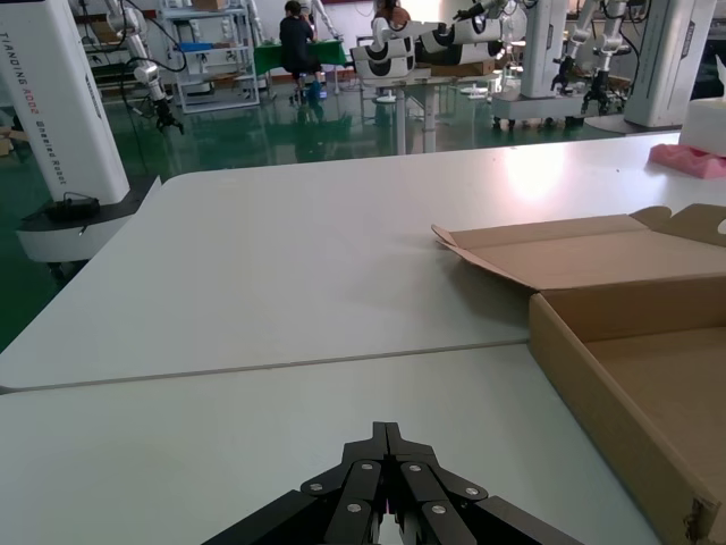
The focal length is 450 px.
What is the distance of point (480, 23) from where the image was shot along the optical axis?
202.0 centimetres

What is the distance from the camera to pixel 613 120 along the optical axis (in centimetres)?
346.3

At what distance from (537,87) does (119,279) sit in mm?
3842

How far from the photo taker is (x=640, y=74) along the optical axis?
2927 mm

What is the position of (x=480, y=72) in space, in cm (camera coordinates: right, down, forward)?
(58.9, -96.8, 216.4)

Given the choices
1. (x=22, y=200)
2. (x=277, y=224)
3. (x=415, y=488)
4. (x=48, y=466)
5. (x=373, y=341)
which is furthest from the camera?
(x=22, y=200)

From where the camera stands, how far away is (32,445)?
31.0 centimetres

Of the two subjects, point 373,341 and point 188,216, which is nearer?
point 373,341

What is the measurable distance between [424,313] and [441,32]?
2.056 metres

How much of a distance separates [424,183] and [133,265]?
0.452m

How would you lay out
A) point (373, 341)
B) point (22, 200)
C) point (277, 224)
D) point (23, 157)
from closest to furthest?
point (373, 341) → point (277, 224) → point (22, 200) → point (23, 157)

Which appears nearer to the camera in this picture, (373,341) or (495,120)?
(373,341)

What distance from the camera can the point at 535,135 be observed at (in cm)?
357.4

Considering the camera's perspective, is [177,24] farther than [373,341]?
Yes

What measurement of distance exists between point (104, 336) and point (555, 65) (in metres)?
3.938

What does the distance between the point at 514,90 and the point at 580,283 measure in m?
3.941

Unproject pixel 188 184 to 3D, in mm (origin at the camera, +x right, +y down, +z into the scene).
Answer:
(-312, -156, 809)

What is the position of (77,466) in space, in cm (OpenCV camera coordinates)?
(-18.8, 13.0, 29.3)

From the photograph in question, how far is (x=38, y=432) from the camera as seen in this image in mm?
322

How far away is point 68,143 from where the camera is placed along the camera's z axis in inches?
71.73

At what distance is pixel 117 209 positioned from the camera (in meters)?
1.937

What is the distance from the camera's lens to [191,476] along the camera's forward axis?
0.923 ft

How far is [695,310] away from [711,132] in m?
0.508
